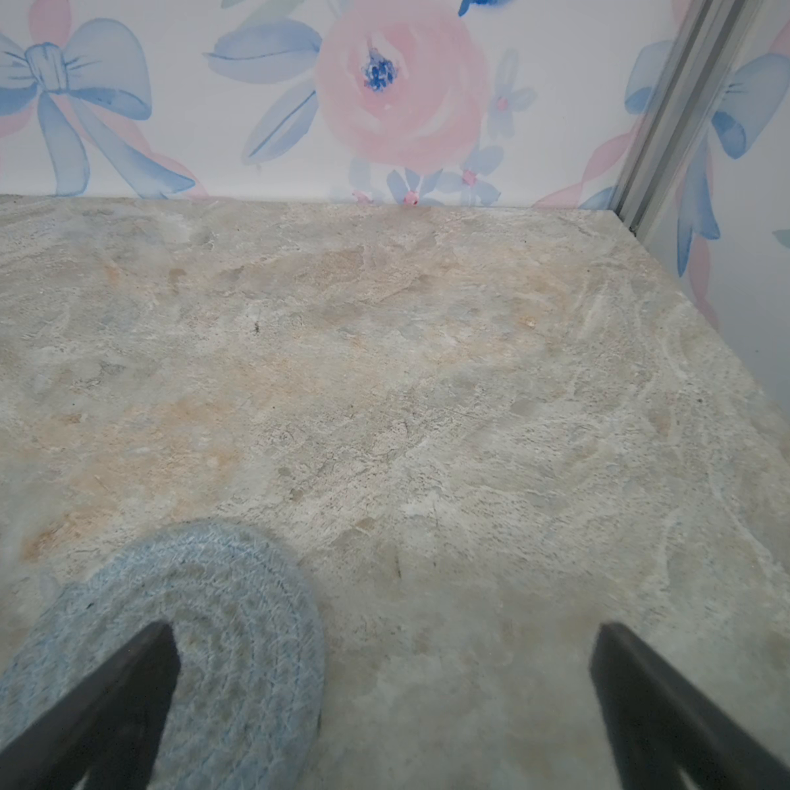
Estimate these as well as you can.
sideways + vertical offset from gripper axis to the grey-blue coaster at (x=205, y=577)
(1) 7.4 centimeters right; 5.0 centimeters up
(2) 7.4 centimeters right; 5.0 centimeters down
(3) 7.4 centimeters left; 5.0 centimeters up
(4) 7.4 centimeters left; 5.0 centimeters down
4
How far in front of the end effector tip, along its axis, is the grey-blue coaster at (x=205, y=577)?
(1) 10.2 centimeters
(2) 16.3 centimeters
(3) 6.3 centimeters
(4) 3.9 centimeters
3
